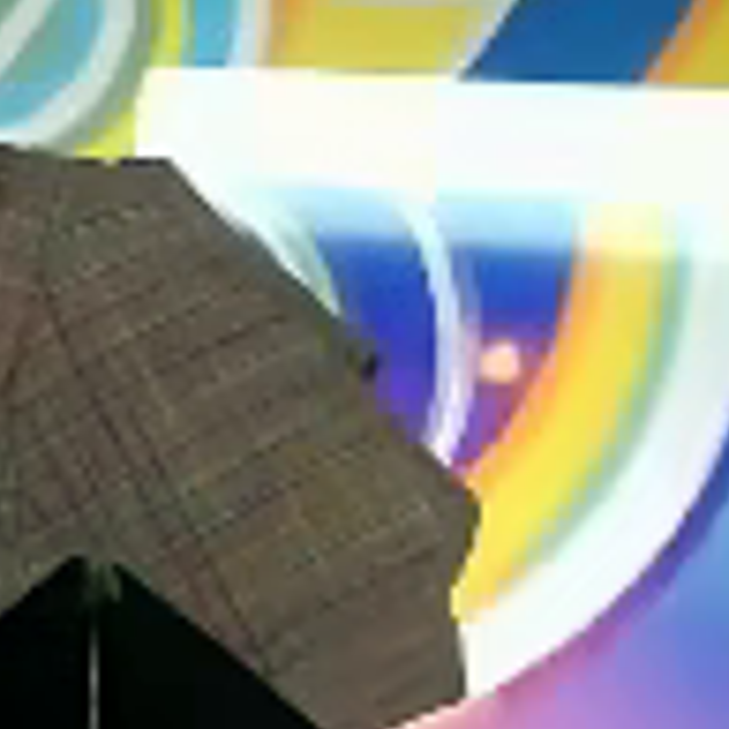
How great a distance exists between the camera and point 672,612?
54.5 centimetres

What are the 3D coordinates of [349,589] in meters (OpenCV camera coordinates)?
(-0.005, 0.069, 0.527)

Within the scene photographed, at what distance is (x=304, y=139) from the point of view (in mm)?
583

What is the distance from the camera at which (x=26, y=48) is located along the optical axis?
58.9 centimetres

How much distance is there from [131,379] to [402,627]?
0.113 meters

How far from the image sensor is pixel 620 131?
588 millimetres

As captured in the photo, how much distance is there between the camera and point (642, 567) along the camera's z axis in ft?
1.799

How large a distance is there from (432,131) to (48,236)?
0.434 ft

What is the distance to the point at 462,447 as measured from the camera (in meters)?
0.555

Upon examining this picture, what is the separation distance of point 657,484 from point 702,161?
10.9 cm

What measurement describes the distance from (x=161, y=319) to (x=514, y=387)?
0.114m

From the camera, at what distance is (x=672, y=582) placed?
0.547 metres

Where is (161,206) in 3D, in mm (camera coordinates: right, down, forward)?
(-66, -52, 565)

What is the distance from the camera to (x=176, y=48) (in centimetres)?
59.1

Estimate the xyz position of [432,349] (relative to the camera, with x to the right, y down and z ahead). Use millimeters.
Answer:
(21, -5, 564)

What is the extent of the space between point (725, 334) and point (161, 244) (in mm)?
180

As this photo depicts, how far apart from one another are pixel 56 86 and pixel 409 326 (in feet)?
0.482

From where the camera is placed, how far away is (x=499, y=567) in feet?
1.791
